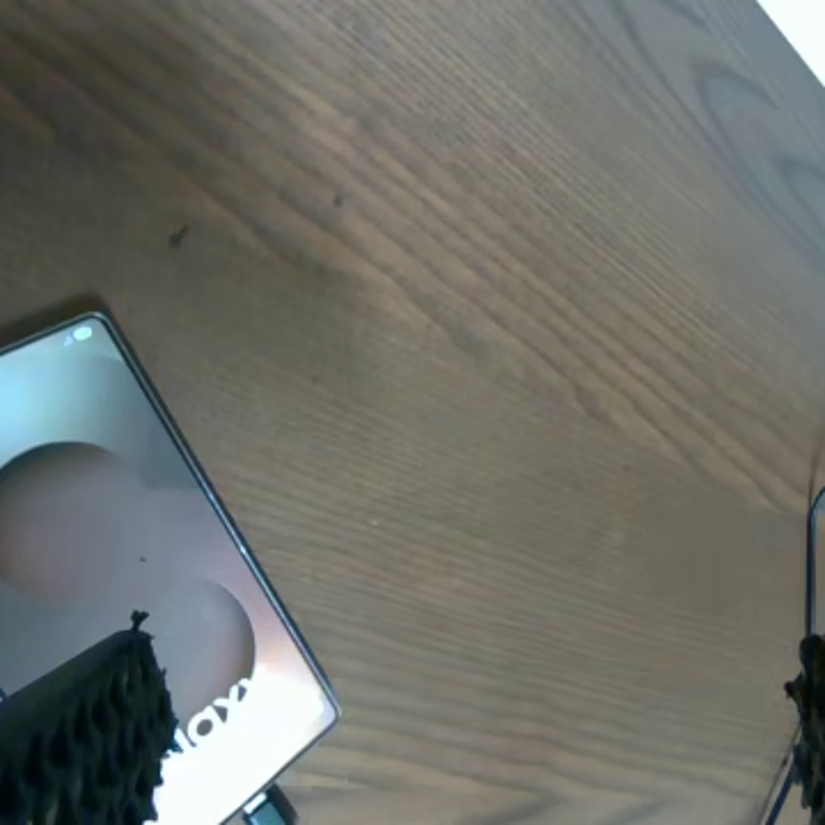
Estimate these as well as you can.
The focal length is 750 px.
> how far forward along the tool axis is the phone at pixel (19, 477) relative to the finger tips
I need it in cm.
around 10.7cm
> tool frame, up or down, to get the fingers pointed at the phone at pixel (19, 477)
down
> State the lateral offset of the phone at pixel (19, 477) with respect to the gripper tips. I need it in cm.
13.5cm to the left
